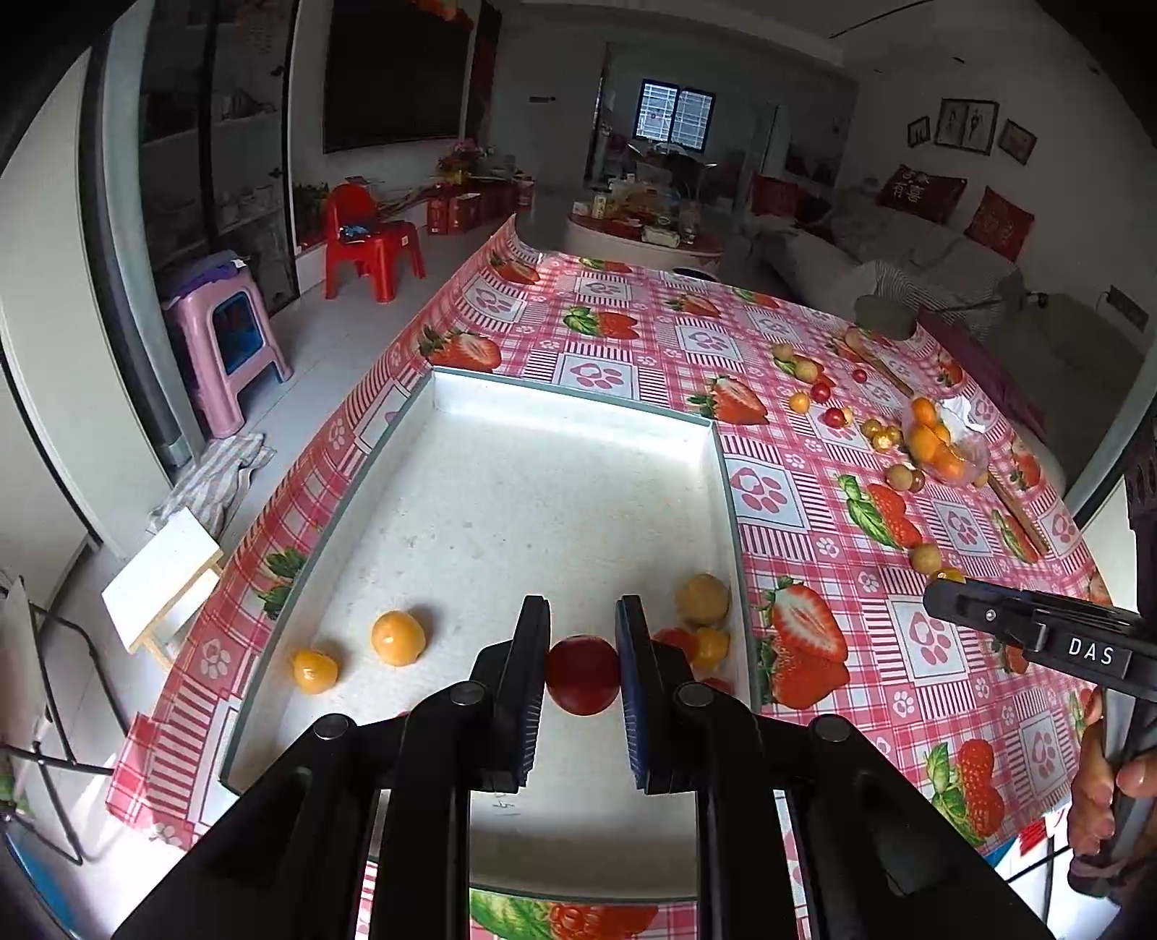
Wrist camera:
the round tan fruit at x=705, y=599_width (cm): 2.8
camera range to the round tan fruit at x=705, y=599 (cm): 21.5
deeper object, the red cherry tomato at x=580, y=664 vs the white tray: white tray
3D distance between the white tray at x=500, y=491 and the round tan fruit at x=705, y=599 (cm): 13.6
